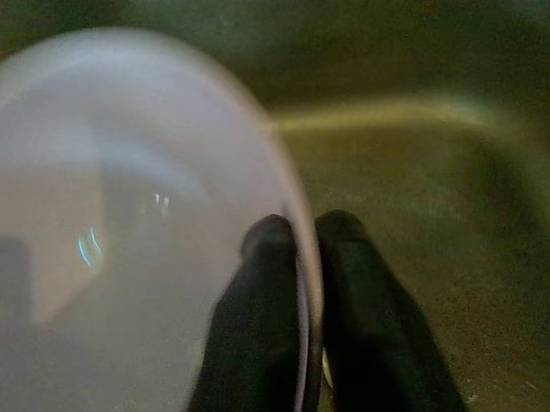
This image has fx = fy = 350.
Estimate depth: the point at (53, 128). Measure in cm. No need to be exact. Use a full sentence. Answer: Looking through the camera, the point at (53, 128) is about 12 centimeters away.
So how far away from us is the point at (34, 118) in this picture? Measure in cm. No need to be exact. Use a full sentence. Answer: From the lens, the point at (34, 118) is about 12 centimeters away.
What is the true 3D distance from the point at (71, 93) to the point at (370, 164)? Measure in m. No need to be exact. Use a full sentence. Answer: Measured point to point, the point at (71, 93) and the point at (370, 164) are 0.20 meters apart.
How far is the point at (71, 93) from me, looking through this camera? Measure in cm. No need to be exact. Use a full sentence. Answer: From the lens, the point at (71, 93) is about 11 centimeters away.
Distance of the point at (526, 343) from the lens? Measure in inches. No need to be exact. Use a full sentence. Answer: The distance between the lens and the point at (526, 343) is 8 inches.
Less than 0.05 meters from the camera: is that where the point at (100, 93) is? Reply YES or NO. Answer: NO.
